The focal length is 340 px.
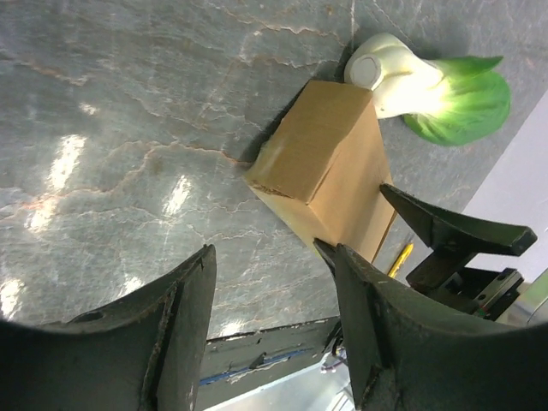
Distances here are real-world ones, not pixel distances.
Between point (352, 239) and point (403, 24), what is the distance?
19.2cm

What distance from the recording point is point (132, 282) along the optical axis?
0.234m

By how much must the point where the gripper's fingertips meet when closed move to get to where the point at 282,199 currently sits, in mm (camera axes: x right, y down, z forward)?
(5, -24, 73)

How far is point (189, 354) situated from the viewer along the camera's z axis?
10.2 centimetres

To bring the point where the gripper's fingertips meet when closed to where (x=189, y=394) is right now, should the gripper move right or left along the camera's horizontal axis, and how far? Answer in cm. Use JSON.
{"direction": "left", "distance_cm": 2.5}

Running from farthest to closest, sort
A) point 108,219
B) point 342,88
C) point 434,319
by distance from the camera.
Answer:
point 342,88 > point 108,219 > point 434,319

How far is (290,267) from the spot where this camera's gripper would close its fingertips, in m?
0.234

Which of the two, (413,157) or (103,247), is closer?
(103,247)

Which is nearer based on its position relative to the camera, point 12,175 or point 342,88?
point 12,175

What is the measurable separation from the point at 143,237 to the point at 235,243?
0.086 metres

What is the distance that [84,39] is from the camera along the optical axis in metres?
0.145

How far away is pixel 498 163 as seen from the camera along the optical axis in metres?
0.831

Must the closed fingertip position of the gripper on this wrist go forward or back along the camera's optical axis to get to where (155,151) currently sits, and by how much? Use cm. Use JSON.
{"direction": "forward", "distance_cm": 4.6}

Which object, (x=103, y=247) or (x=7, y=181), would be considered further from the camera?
(x=103, y=247)

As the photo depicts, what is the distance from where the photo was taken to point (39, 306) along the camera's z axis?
19.6cm

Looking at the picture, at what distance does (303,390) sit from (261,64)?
656 mm

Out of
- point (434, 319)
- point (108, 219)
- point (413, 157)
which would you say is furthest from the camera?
point (413, 157)

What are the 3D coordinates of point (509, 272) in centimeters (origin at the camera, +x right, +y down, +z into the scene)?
(15.6, 4.5, 22.6)

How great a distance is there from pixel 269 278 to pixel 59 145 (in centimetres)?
24.5

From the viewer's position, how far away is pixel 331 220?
9.52 inches

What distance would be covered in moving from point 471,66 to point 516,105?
476 millimetres

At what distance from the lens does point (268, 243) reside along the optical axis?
0.323 m

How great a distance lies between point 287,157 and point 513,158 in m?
0.826

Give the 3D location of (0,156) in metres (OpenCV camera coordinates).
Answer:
(-0.123, -0.022, 0.147)

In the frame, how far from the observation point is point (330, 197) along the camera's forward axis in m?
0.229

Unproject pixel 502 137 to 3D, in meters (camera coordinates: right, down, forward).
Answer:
(0.480, -0.148, 0.716)

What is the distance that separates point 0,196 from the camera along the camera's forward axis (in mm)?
154
